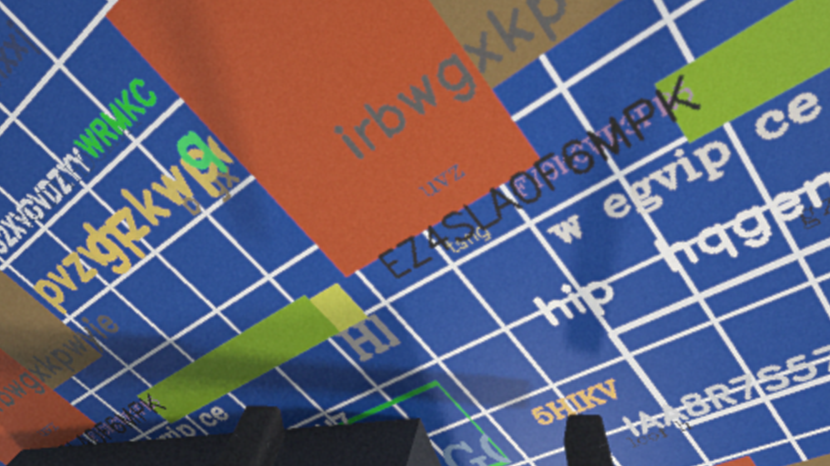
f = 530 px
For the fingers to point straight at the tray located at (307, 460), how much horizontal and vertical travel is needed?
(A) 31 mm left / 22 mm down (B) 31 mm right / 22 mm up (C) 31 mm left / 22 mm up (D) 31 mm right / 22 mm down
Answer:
(A) 31 mm left / 22 mm down
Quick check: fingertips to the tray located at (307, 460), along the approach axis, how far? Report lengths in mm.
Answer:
7 mm
